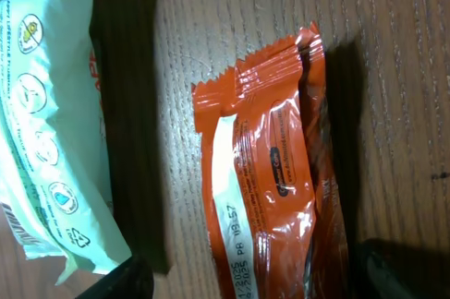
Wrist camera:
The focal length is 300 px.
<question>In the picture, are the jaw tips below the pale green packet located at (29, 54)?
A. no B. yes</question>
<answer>B. yes</answer>
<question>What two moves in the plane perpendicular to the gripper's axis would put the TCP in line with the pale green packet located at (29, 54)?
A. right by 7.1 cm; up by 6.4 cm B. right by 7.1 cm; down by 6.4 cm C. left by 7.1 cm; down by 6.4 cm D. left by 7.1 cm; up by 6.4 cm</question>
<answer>D. left by 7.1 cm; up by 6.4 cm</answer>
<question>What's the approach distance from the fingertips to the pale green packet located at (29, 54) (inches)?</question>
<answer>1.1 in</answer>
